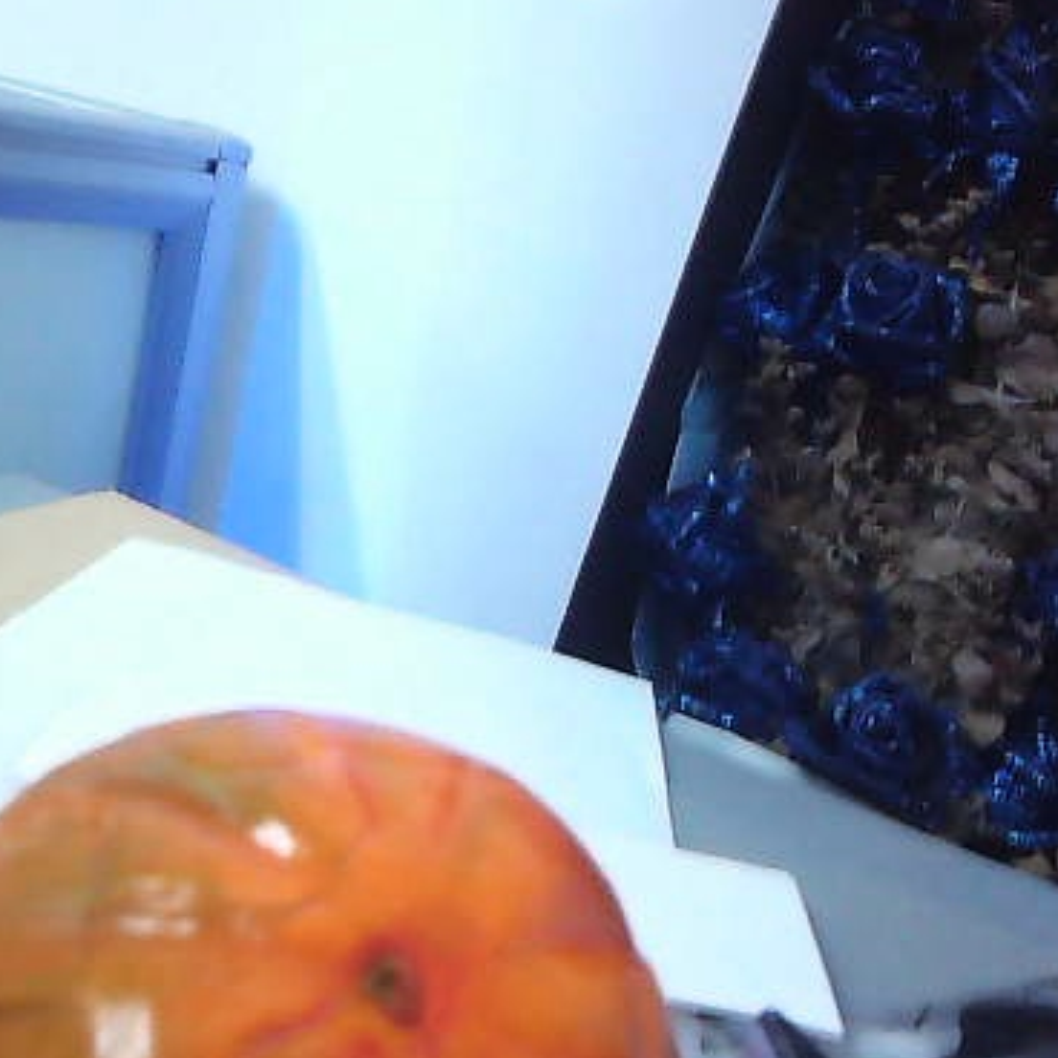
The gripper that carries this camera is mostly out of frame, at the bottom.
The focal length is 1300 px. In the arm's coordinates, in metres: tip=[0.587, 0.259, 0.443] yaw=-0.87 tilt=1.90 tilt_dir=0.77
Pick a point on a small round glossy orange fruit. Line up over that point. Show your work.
Small round glossy orange fruit: pixel (248, 976)
Where the gripper would land: (239, 1040)
Offset right in the image ≈ 0.000 m
Offset up in the image ≈ 0.006 m
Image right, in the arm's axes = (cos(yaw), sin(yaw)) = (cos(-0.87), sin(-0.87)) = (0.645, -0.764)
Image up, in the arm's axes = (-sin(yaw), cos(yaw)) = (0.764, 0.645)
Move = offset right * image right + offset up * image up = 0.000 * (0.645, -0.764) + 0.006 * (0.764, 0.645) = (0.005, 0.004) m
Goal = tip + move = (0.587, 0.259) + (0.005, 0.004) = (0.592, 0.263) m
Length of the move = sqrt(0.005^2 + 0.004^2) = 0.006 m
Lined up before moving (within 0.02 m)? 0.006 < 0.02, so yes
